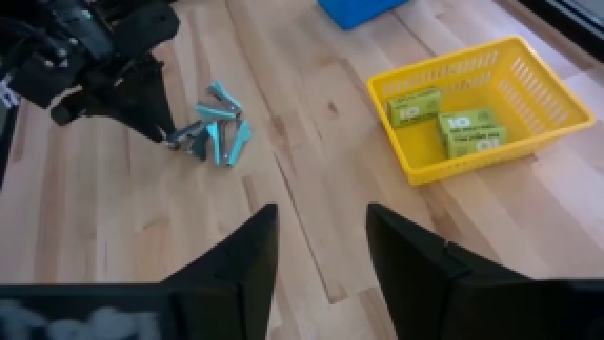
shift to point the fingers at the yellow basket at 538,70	20.4 centimetres to the right and 4.4 centimetres up
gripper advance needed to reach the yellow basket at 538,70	19.1 centimetres
